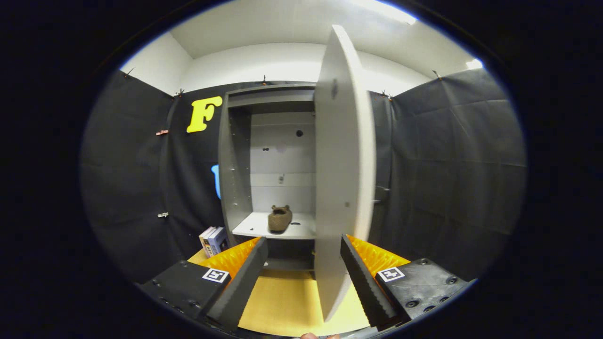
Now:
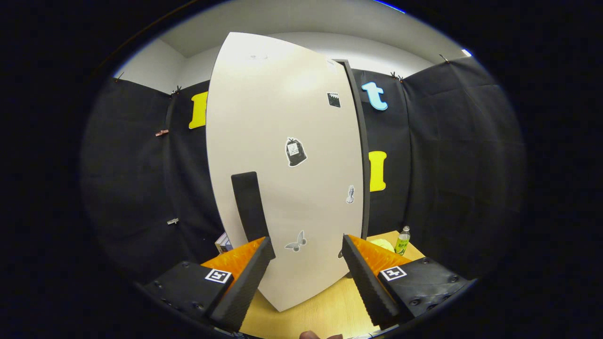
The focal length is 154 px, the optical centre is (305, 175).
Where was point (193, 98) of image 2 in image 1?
[193, 103]
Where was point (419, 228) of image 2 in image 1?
[393, 242]
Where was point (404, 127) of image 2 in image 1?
[387, 146]
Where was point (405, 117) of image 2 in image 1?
[389, 135]
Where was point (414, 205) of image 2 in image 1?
[390, 220]
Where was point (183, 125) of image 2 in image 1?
[182, 128]
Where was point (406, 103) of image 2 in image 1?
[391, 122]
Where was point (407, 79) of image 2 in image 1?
[396, 98]
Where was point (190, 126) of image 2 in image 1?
[188, 130]
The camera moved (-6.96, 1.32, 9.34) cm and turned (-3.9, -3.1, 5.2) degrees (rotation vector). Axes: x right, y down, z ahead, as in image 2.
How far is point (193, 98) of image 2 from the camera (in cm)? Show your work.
In image 1: (193, 103)
Lens distortion: too large to triangulate
Depth by eye ~ 78.8 cm
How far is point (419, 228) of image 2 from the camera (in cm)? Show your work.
In image 1: (393, 242)
Lens distortion: too large to triangulate
Depth by eye ~ 89.9 cm
